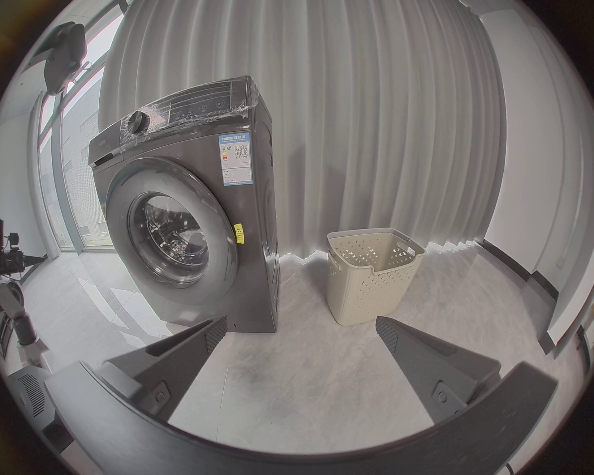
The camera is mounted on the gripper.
In the real scene, point <377, 226> and point <187, 248> are separated by 41.8 inches, point to point.
Of point <403, 141> and point <187, 248>, the more remote from the camera is point <403, 141>.
Along the camera's viewing axis, point <377, 226> is 39.9 inches out.
The camera depth at point <218, 113> is 9.8 inches.
The direct distance between point <259, 275> and point <218, 113> works out to 16.1 inches.
Point <221, 365> has a depth from the camera of 18.4 inches.
The actual distance between point <221, 365> and point <403, 111> is close to 60.8 inches.
Along the camera's viewing axis, point <259, 275> is 17.7 inches out.
